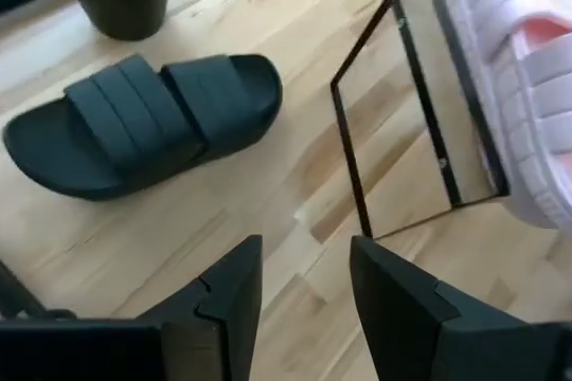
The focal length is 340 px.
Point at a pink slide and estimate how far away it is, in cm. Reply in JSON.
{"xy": [539, 49], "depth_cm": 21.0}
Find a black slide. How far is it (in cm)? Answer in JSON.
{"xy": [139, 125], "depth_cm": 27.2}
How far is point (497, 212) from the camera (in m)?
0.459
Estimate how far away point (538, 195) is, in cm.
21.0
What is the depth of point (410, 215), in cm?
42.2
